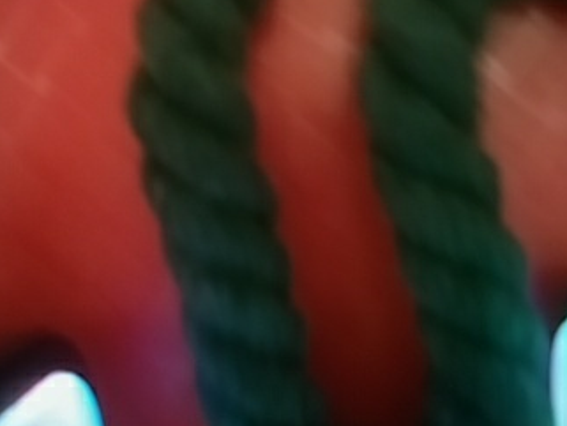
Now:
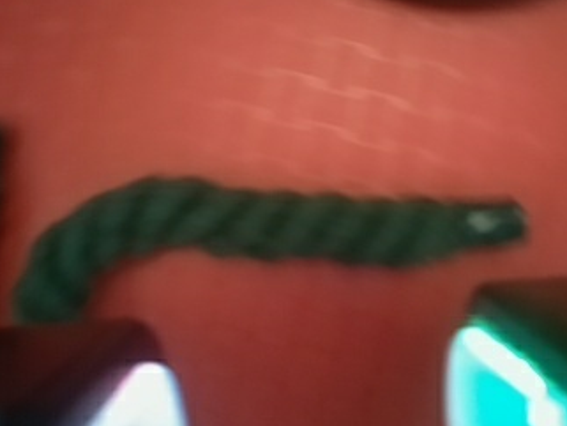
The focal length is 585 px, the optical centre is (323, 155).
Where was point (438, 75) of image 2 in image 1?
out of view
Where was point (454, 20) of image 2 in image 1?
out of view
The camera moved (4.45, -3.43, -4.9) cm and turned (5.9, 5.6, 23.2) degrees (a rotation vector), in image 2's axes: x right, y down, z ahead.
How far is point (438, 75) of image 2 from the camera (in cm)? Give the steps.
In image 1: out of view, so can't triangulate
Depth ≈ 11.2 cm
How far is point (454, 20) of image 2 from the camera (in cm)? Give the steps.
In image 1: out of view, so can't triangulate
Depth ≈ 11.3 cm
